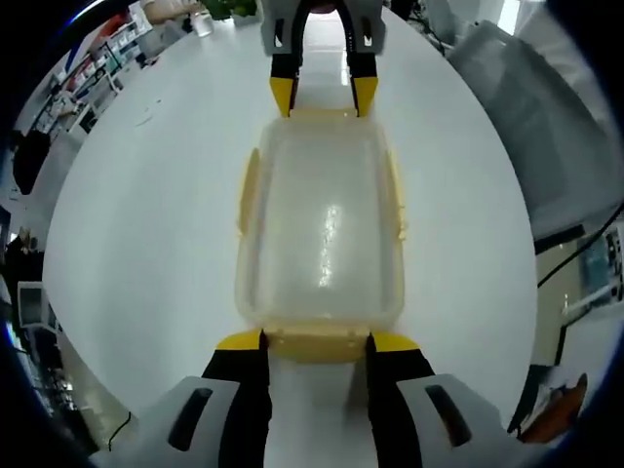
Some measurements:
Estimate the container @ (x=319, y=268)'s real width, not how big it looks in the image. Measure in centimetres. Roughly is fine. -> About 12 cm across.
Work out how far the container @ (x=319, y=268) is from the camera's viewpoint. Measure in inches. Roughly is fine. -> The camera is 5 in from the container @ (x=319, y=268).
